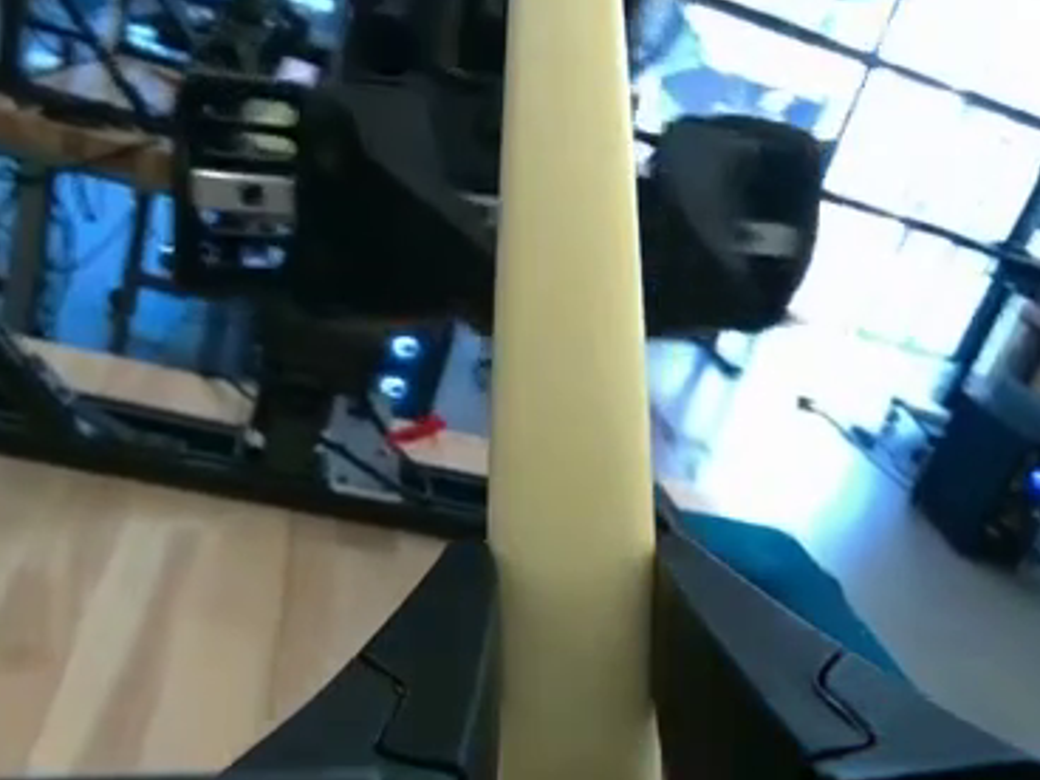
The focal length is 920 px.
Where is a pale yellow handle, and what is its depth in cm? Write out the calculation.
Location: (569, 343)
Endpoints: (492, 389), (645, 383)
Span in the image = √((645 − 492)² + (389 − 383)²) = 153 px
Physical span ≈ 1.8 cm
Depth = focal length × physical span / span in the image = 920 × 1.8 / 153 = 10.8 cm
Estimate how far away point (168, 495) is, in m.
0.598
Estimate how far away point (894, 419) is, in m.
4.301
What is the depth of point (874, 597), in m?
2.824
